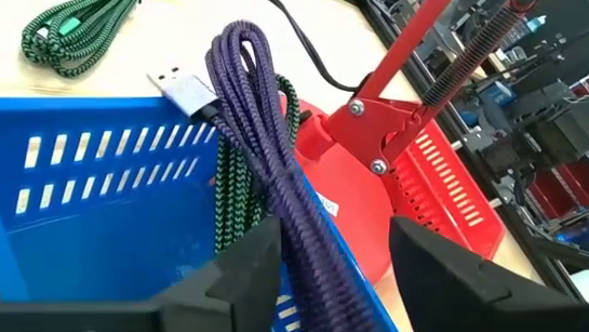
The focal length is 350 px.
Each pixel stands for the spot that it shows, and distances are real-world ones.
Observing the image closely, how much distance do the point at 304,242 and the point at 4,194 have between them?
95 mm

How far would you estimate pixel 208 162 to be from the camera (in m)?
0.176

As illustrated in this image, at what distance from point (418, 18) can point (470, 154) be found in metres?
0.424

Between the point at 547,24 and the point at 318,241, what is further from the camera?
the point at 547,24

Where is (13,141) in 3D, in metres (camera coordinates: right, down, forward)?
(-0.078, -0.007, 0.100)

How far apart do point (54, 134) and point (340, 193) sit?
0.524 feet

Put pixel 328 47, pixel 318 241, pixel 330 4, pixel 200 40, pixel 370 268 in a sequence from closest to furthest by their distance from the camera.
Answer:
pixel 318 241
pixel 370 268
pixel 200 40
pixel 328 47
pixel 330 4

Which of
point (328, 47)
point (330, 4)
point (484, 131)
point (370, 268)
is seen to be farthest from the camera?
point (484, 131)

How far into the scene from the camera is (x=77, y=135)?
113mm

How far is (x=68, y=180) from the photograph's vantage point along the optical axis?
0.126 m

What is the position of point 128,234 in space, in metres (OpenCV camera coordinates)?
(-0.070, 0.029, 0.149)

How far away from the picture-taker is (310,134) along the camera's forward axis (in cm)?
21.6

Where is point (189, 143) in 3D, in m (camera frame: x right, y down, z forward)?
(-0.046, -0.010, 0.156)

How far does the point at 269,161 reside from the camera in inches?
4.67

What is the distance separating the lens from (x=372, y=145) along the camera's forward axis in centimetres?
20.0

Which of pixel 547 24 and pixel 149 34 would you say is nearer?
pixel 149 34

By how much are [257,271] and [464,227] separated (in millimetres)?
313

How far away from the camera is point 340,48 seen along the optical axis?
45.7 centimetres

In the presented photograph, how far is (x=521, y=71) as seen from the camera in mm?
3269

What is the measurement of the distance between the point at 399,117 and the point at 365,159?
3.3 cm

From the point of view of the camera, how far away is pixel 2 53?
0.524 feet

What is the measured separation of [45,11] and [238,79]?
0.406 ft

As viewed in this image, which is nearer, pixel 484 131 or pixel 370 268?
pixel 370 268
